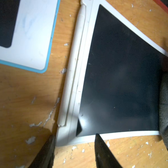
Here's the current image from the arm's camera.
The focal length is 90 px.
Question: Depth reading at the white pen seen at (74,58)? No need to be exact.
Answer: ~4 in

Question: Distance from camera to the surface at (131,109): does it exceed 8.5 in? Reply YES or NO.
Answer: NO

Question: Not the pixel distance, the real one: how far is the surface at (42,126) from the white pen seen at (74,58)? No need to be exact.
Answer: ~3 in

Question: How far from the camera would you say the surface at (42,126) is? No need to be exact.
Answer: ~3 in

